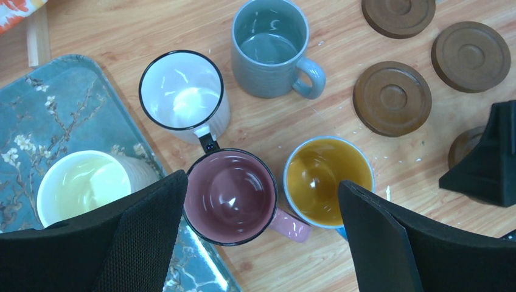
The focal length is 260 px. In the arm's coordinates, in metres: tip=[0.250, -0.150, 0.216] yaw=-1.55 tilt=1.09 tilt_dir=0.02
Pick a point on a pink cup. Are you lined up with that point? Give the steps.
Pink cup: at (230, 196)
Spot straight below the gripper: (260, 195)
Error right in the picture ≈ -0.039 m
Error up in the picture ≈ -0.002 m
Picture right, in the arm's axes = (cos(yaw), sin(yaw)) = (cos(-1.55), sin(-1.55)) = (0.021, -1.000)
Picture up, in the arm's axes = (-sin(yaw), cos(yaw)) = (1.000, 0.021)
Move = error right · picture right + error up · picture up = -0.039 · (0.021, -1.000) + (-0.002) · (1.000, 0.021) = (-0.003, 0.039) m
Goal = tip + move = (0.250, -0.150) + (-0.003, 0.039) = (0.247, -0.111) m
Length of the move = √((-0.003)² + 0.039²) = 0.039 m
Lined up (within 0.02 m)? 0.039 ≥ 0.02, so no
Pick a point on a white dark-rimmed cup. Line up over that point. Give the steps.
White dark-rimmed cup: at (183, 91)
Spot straight below the gripper: (260, 195)
Error right in the picture ≈ -0.099 m
Error up in the picture ≈ 0.123 m
Picture right, in the arm's axes = (cos(yaw), sin(yaw)) = (cos(-1.55), sin(-1.55)) = (0.021, -1.000)
Picture up, in the arm's axes = (-sin(yaw), cos(yaw)) = (1.000, 0.021)
Move = error right · picture right + error up · picture up = -0.099 · (0.021, -1.000) + 0.123 · (1.000, 0.021) = (0.121, 0.102) m
Goal = tip + move = (0.250, -0.150) + (0.121, 0.102) = (0.371, -0.048) m
Length of the move = √(0.121² + 0.102²) = 0.158 m
Lined up before the move (within 0.02 m)? 0.158 ≥ 0.02, so no
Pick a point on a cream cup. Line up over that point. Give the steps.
Cream cup: at (82, 183)
Spot straight below the gripper: (260, 195)
Error right in the picture ≈ -0.211 m
Error up in the picture ≈ 0.007 m
Picture right, in the arm's axes = (cos(yaw), sin(yaw)) = (cos(-1.55), sin(-1.55)) = (0.021, -1.000)
Picture up, in the arm's axes = (-sin(yaw), cos(yaw)) = (1.000, 0.021)
Move = error right · picture right + error up · picture up = -0.211 · (0.021, -1.000) + 0.007 · (1.000, 0.021) = (0.003, 0.211) m
Goal = tip + move = (0.250, -0.150) + (0.003, 0.211) = (0.253, 0.061) m
Length of the move = √(0.003² + 0.211²) = 0.211 m
Lined up before the move (within 0.02 m)? 0.211 ≥ 0.02, so no
